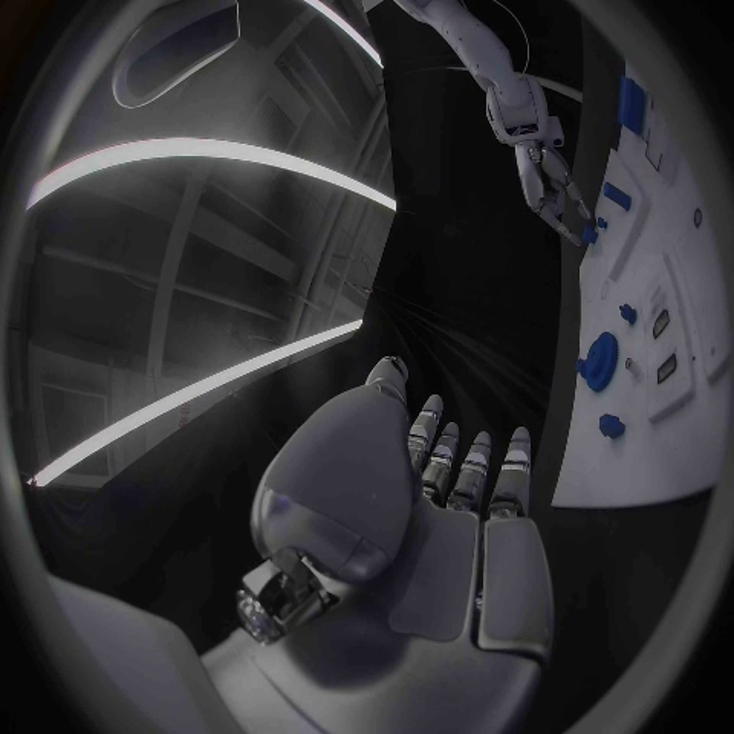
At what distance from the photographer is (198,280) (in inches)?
60.59

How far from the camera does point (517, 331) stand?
0.934 m

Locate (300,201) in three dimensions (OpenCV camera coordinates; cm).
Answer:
(-84.0, -160.1, 208.9)

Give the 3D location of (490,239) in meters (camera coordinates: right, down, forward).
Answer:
(0.731, -0.629, 1.041)

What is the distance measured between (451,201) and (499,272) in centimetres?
51.8

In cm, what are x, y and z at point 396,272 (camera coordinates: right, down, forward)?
(19.6, -56.7, 147.4)

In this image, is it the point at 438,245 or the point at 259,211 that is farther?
the point at 259,211

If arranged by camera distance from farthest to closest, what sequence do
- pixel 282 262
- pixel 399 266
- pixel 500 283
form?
pixel 282 262
pixel 399 266
pixel 500 283

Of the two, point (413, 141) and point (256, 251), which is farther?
point (256, 251)

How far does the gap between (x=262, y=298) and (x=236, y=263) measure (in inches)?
17.98

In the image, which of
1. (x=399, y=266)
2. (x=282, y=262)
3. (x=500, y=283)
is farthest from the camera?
(x=282, y=262)

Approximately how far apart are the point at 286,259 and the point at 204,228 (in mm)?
959

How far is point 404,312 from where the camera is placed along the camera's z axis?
4.474 ft

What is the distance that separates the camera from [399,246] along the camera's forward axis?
1496 mm

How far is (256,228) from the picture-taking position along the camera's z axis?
1836 mm

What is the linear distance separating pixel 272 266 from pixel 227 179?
917 millimetres

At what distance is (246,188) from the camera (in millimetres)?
1606

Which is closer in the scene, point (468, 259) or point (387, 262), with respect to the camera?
point (468, 259)

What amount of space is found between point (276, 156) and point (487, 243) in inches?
56.54

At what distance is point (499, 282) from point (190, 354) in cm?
273.4

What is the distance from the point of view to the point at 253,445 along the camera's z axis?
2.236 feet

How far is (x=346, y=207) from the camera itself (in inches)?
80.22

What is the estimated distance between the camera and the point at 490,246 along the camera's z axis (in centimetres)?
104.8
